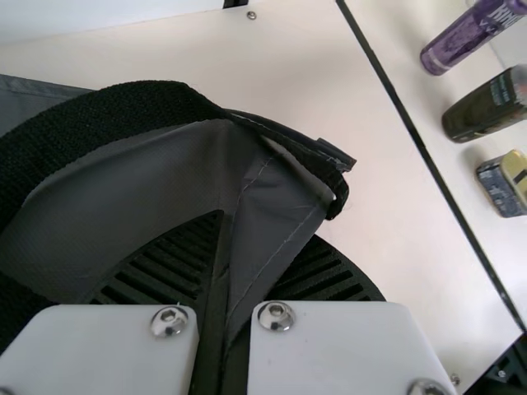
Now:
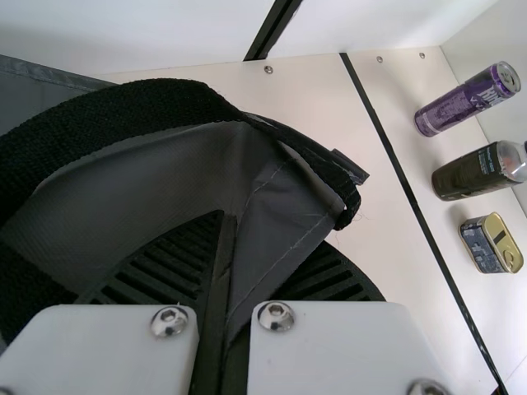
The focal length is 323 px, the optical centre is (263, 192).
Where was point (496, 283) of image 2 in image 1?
[518, 226]
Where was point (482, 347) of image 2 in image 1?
[503, 294]
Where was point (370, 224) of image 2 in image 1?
[372, 171]
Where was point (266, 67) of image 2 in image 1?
[248, 13]
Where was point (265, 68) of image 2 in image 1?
[248, 14]
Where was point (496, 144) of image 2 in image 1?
[510, 70]
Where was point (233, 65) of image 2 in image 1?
[212, 14]
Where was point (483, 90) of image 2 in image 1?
[494, 9]
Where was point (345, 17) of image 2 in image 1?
out of view
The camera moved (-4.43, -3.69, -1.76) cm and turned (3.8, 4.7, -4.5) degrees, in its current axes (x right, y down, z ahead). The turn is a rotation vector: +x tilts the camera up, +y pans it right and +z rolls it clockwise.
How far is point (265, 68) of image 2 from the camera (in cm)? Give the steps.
Match in image 1: (248, 14)
Lens distortion: small
Corrected for the turn = (248, 14) rotated by (-3.8, -4.7, 4.5) degrees = (235, 38)
Disparity in x = 235 - 265 = -30 px
Pixels from centre = 235 - 263 = -28 px
Depth = (focal length * move right - pixels from centre * move ahead) / disparity = (323 * (-4.43) - (-28) * (-1.76)) / (-30) = (-1430.89 - 49.28) / (-30) = -1480.17 / (-30) = 49.3 cm
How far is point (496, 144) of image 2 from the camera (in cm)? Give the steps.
Match in image 1: (510, 70)
Lens distortion: small
Corrected for the turn = (510, 70) rotated by (-3.8, -4.7, 4.5) degrees = (473, 117)
Disparity in y = 117 - 144 = -27 px
Pixels from centre = 117 - 192 = -75 px
Depth = (focal length * move down - pixels from centre * move ahead) / disparity = (323 * (-3.69) - (-75) * (-1.76)) / (-27) = (-1191.87 - 132) / (-27) = -1323.87 / (-27) = 49.0 cm
